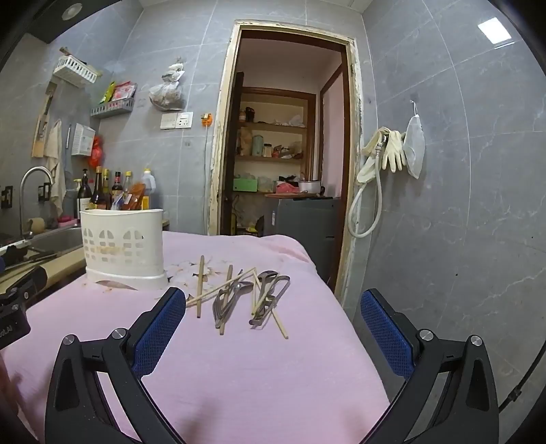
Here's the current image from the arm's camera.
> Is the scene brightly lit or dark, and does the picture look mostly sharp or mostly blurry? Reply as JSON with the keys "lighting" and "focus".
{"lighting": "bright", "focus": "mostly sharp"}
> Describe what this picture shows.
A gripper's black and blue jaws reach over a table with a pink covering, where spoons and sticks lie near a white basket, in a grey-walled kitchen with an open doorway behind.
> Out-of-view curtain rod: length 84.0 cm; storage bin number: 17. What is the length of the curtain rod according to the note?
84.0 cm
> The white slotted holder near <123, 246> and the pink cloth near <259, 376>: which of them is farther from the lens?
the white slotted holder
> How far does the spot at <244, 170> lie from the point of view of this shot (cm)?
about 225.4 cm
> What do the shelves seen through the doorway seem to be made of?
They seem to be made of wood.
